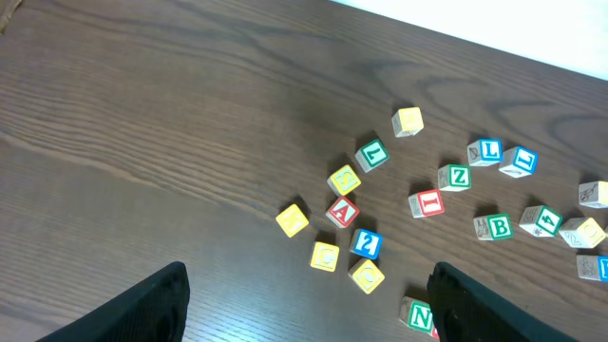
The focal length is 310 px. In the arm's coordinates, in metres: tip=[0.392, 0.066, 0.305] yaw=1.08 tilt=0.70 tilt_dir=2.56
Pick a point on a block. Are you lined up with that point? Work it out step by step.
Block: pixel (366, 275)
Going straight down, the gripper lands at: (285, 255)
Error right in the picture ≈ 0.096 m
Error up in the picture ≈ -0.021 m
Picture right, in the arm's axes = (cos(yaw), sin(yaw)) = (cos(1.08), sin(1.08)) = (0.471, 0.882)
Picture up, in the arm's axes = (-sin(yaw), cos(yaw)) = (-0.882, 0.471)
Move = error right * picture right + error up * picture up = 0.096 * (0.471, 0.882) + (-0.021) * (-0.882, 0.471) = (0.064, 0.075) m
Target = tip + move = (0.392, 0.066) + (0.064, 0.075) = (0.456, 0.141) m
Length of the move = sqrt(0.064^2 + 0.075^2) = 0.099 m
Lined up (within 0.02 m)? 0.099 >= 0.02, so no
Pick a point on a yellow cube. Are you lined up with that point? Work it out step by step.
Yellow cube: pixel (324, 259)
Going straight down, the gripper lands at: (285, 255)
Error right in the picture ≈ 0.047 m
Error up in the picture ≈ -0.005 m
Picture right, in the arm's axes = (cos(yaw), sin(yaw)) = (cos(1.08), sin(1.08)) = (0.471, 0.882)
Picture up, in the arm's axes = (-sin(yaw), cos(yaw)) = (-0.882, 0.471)
Move = error right * picture right + error up * picture up = 0.047 * (0.471, 0.882) + (-0.005) * (-0.882, 0.471) = (0.027, 0.039) m
Target = tip + move = (0.392, 0.066) + (0.027, 0.039) = (0.419, 0.105) m
Length of the move = sqrt(0.027^2 + 0.039^2) = 0.047 m
Lined up (within 0.02 m)? 0.047 >= 0.02, so no
